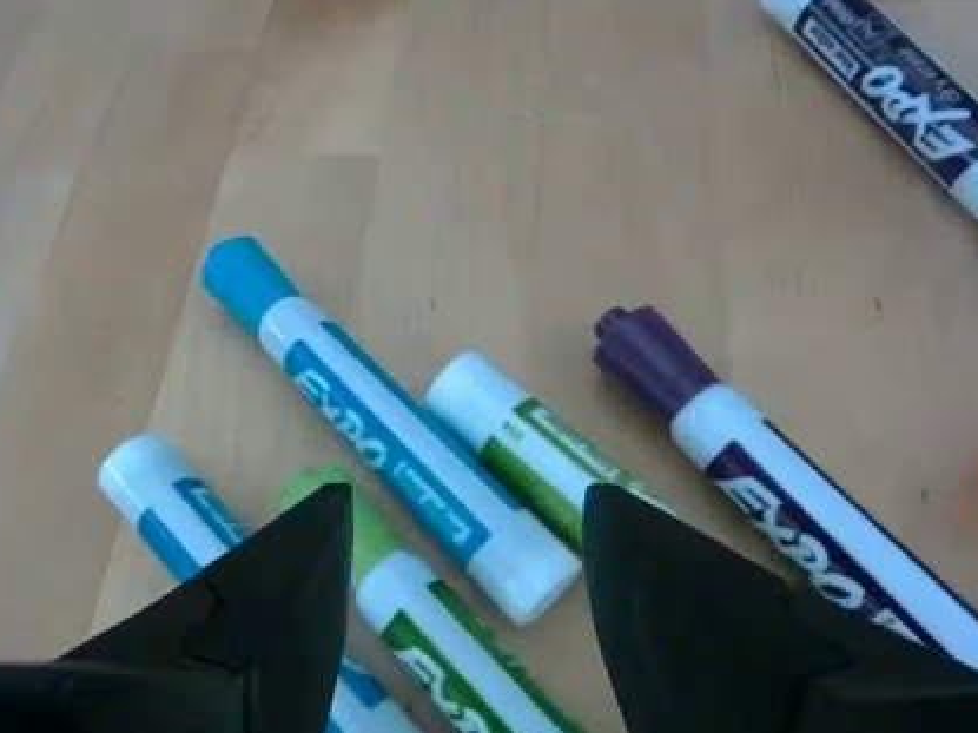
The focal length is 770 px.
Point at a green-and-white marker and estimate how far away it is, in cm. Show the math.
Position in the image: (451, 642)
Endpoints: (422, 684), (483, 627)
Span in pixels = sqrt((483 - 422)**2 + (684 - 627)**2) = 83 px
Actual span ~ 1.5 cm
Distance from the camera = focal length * actual span / span in pixels = 770 * 1.5 / 83 = 13.9 cm
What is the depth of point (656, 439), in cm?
17.1
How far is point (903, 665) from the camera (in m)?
0.058
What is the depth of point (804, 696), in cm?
6.2
